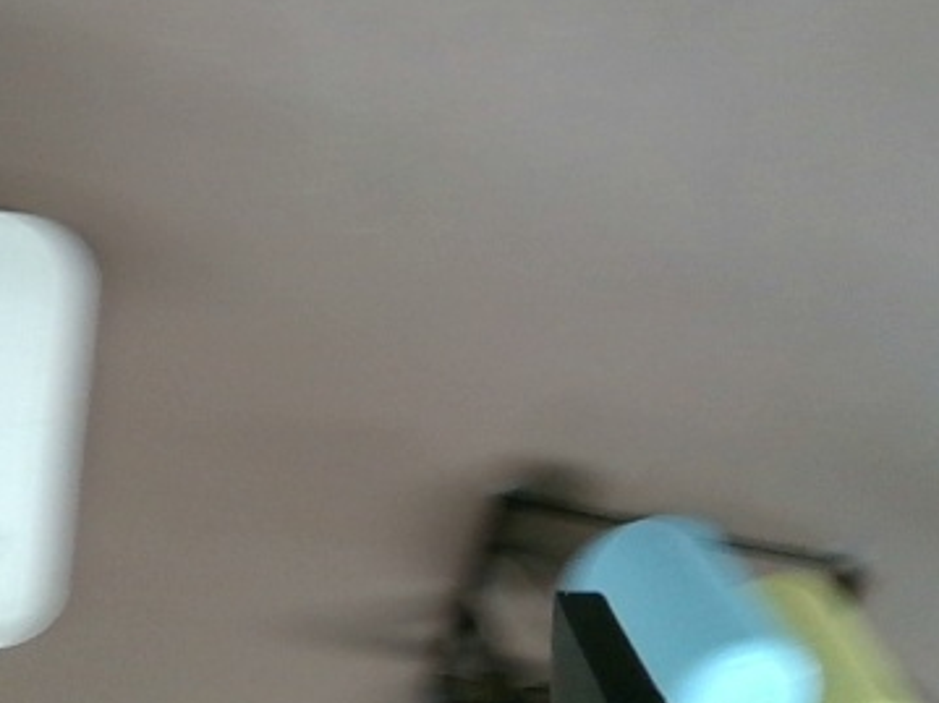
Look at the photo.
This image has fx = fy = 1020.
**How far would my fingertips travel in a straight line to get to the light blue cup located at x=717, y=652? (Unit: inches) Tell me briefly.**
The fingertips are 11.4 inches from the light blue cup located at x=717, y=652.

